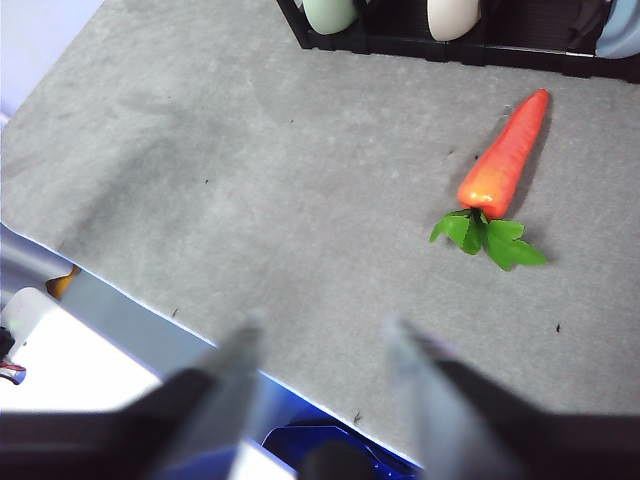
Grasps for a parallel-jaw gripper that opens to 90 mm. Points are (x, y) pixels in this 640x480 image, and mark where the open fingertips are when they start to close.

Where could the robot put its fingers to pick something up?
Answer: [[459, 174], [540, 172]]

